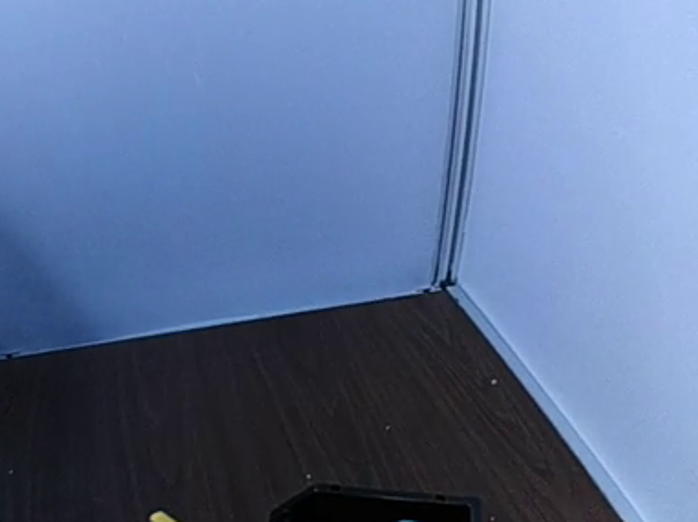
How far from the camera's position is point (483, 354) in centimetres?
78.2

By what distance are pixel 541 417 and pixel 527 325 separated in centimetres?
13.2

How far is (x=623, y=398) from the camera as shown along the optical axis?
60.6 cm

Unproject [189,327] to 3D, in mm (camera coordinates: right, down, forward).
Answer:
(-226, 94, 853)

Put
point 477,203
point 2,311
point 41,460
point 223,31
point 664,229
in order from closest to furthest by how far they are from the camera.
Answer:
point 664,229, point 41,460, point 223,31, point 2,311, point 477,203

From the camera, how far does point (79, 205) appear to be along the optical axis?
715mm

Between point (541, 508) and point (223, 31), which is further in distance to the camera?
point (223, 31)

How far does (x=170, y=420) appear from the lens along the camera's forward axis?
2.119 ft

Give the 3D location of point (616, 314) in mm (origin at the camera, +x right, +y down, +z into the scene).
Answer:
(282, 51, 611)

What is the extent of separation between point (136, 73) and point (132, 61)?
0.052 feet

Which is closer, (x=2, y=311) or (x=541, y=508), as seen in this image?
(x=541, y=508)

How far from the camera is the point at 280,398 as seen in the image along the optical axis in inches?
27.20

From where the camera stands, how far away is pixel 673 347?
1.755ft

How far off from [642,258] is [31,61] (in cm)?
67.7

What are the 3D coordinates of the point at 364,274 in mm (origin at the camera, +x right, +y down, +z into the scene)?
(23, 20, 920)

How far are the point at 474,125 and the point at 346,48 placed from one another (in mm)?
209

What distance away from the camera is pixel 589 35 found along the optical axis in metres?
0.587

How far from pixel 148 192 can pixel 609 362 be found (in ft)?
1.885

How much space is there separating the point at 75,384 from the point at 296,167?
390 millimetres

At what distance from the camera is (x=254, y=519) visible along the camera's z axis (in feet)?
1.789

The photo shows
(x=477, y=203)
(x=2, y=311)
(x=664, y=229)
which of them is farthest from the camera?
(x=477, y=203)

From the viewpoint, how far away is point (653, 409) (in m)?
0.562

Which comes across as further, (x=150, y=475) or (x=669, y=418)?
(x=150, y=475)
